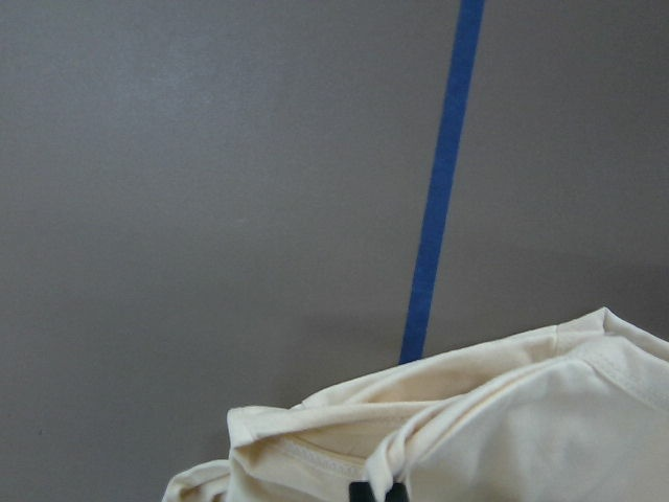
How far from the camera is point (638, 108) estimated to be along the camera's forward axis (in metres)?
0.20

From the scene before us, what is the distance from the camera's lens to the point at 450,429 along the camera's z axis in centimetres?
19.3

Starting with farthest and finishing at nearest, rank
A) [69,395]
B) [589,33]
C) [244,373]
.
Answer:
1. [69,395]
2. [244,373]
3. [589,33]

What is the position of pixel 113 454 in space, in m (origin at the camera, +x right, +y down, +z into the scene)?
(-0.117, 0.108, 0.254)

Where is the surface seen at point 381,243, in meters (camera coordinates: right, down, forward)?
(0.021, -0.003, 0.222)

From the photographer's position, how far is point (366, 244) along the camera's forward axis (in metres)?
0.22

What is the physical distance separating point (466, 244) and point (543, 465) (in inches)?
3.83

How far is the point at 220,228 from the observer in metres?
0.23

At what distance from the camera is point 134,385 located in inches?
9.82

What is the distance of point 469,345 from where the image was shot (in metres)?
0.22

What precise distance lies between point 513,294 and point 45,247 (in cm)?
23.6

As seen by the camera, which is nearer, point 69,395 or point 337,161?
point 337,161

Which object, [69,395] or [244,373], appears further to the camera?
[69,395]

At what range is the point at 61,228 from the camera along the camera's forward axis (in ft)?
0.83

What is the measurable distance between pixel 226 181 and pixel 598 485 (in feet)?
0.69

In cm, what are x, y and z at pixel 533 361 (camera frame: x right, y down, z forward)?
(8.5, 4.8, 20.7)

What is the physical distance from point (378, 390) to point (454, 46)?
0.511 ft

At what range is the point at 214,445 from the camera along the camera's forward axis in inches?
9.49

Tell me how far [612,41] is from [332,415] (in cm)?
19.7

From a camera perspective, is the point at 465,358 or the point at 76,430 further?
the point at 76,430

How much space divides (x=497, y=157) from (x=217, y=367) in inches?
6.50

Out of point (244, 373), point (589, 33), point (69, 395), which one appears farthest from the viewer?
point (69, 395)

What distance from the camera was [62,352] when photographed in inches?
10.10
